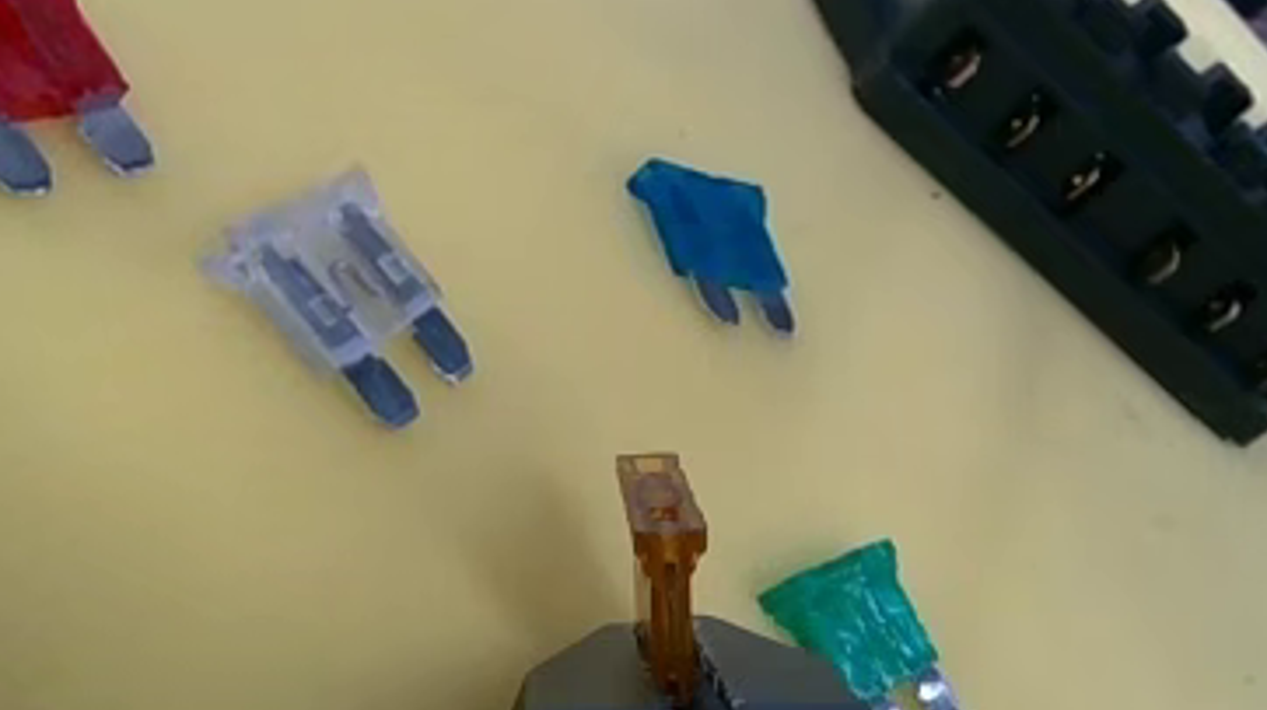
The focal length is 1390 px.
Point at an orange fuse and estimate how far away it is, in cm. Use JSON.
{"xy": [663, 550], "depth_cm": 10.5}
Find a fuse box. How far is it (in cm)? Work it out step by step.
Position in the image: (1104, 148)
Opposite edges: (1006, 240), (1191, 63)
Size in the image = √((1191 - 1006)² + (240 - 63)²) = 256 px
True size ≈ 4.0 cm
Distance from the camera = focal length · true size / size in the image = 1390 · 4.0 / 256 = 21.7 cm
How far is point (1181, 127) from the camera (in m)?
0.222
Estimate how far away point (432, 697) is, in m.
0.100
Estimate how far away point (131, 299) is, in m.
0.106
